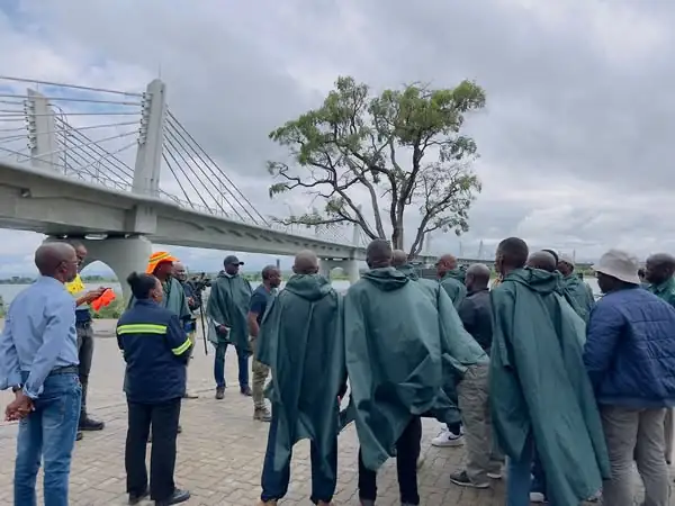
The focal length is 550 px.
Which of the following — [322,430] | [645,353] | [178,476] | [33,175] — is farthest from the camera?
[33,175]

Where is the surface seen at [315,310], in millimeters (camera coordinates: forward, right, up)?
(3889, -154, -408)

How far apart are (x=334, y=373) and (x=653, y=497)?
215 centimetres

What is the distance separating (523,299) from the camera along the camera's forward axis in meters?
3.37

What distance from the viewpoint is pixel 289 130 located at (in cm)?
2528

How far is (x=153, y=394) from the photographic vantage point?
387cm

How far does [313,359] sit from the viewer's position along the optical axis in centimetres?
384

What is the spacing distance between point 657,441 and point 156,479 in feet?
11.0

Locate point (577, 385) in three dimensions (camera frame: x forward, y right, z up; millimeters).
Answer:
(3324, 1446, -796)

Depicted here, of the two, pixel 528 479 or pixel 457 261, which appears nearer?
pixel 528 479

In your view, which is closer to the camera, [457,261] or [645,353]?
[645,353]

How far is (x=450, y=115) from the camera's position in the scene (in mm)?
23547

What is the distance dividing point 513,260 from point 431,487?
201cm

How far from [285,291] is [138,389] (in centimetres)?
123

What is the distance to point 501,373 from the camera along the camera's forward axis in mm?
3346

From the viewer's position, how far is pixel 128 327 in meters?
3.88

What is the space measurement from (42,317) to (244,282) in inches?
169

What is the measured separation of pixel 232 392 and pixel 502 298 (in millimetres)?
5473

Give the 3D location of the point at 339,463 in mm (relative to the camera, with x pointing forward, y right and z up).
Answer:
(4969, 15, -1898)

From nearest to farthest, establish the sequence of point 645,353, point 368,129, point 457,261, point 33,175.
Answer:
1. point 645,353
2. point 457,261
3. point 33,175
4. point 368,129

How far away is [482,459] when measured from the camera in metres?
4.18

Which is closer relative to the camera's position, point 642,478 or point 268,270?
point 642,478

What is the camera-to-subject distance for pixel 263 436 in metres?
5.76
